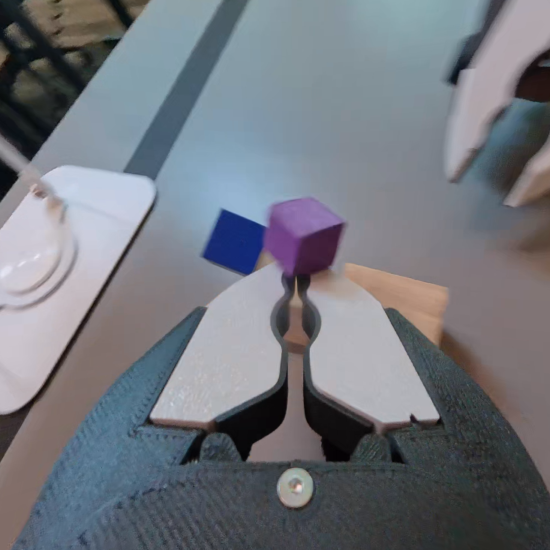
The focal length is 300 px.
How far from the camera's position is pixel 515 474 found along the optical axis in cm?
5.1

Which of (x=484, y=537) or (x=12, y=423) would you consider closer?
(x=484, y=537)

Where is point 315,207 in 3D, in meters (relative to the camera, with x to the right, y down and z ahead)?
(0.016, -0.026, 0.113)

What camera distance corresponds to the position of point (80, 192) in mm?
330

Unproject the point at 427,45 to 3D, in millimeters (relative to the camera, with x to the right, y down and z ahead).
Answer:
(146, -218, 280)

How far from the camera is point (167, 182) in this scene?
30.4 cm

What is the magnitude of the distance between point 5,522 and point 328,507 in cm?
27.4

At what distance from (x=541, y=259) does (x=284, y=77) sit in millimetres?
291

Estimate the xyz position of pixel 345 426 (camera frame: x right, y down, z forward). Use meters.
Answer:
(0.016, 0.034, 0.066)

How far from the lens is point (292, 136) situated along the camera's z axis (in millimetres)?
282

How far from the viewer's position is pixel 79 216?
31.4 cm

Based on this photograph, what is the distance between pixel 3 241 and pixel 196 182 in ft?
0.690

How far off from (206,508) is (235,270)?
5.60 inches

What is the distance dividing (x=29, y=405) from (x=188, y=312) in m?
0.139

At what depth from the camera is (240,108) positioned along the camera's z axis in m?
0.321

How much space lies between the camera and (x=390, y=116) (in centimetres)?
25.8

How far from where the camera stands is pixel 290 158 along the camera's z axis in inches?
10.68

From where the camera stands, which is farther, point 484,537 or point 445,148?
point 445,148

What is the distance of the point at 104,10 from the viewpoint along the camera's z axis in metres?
2.390

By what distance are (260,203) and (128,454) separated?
22.3cm

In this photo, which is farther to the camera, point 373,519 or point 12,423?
point 12,423
